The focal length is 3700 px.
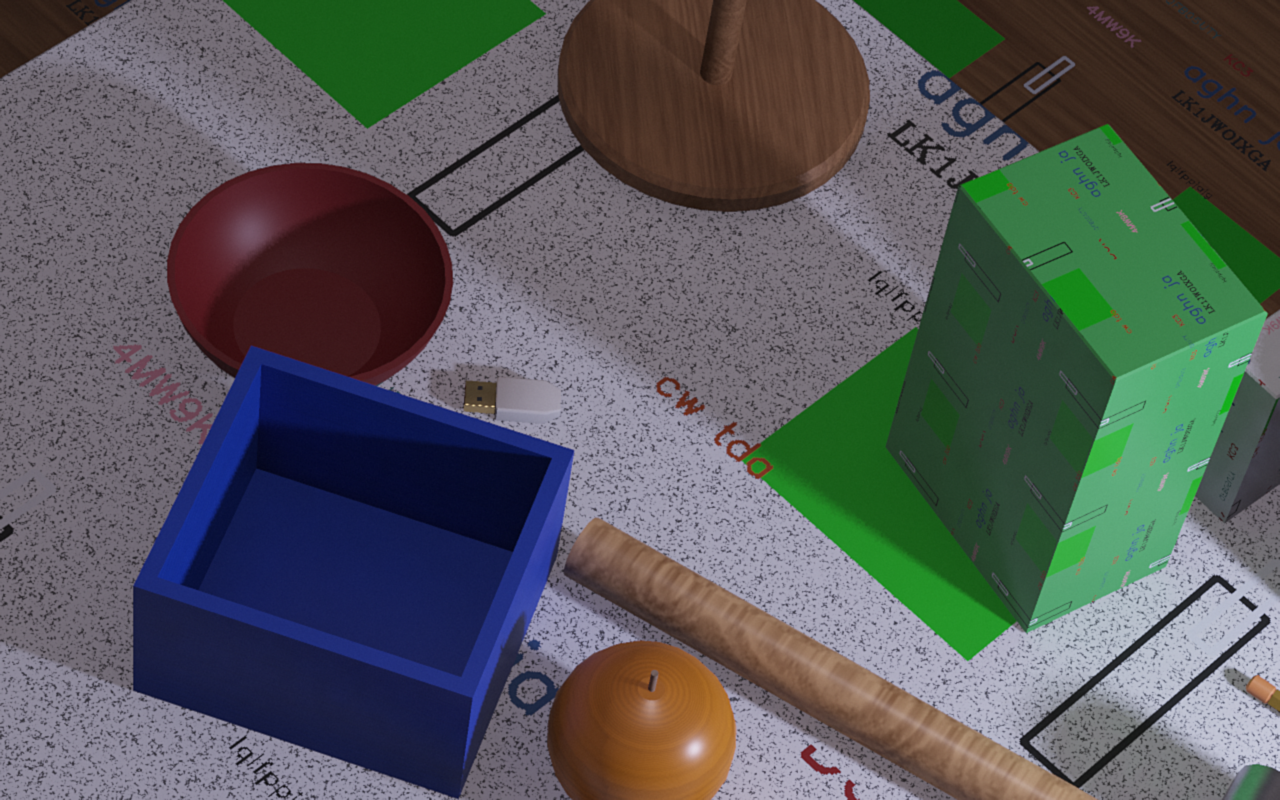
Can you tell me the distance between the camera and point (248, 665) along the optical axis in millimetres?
1285

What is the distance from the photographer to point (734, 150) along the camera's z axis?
4.881ft

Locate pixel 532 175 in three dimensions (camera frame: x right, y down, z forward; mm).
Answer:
(-43, -90, 1487)

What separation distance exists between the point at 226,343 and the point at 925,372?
0.27 metres

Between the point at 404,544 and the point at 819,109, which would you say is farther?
the point at 819,109

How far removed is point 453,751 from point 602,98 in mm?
326

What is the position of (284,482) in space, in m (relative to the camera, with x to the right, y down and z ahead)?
(-0.133, 0.031, 1.380)

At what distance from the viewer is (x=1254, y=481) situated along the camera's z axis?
1408 mm

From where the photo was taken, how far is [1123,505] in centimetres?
133.8

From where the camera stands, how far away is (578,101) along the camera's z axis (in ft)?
4.90

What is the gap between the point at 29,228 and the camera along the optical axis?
1.44 meters

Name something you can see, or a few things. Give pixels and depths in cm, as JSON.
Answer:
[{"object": "USB stick", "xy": [514, 399], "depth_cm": 140.9}, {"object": "bin", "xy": [352, 561], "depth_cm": 136.3}]

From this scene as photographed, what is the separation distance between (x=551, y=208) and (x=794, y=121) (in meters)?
0.11

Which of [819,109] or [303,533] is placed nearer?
[303,533]

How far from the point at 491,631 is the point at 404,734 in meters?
0.05

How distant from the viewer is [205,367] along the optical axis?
1.41m

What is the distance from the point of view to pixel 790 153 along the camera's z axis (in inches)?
58.67
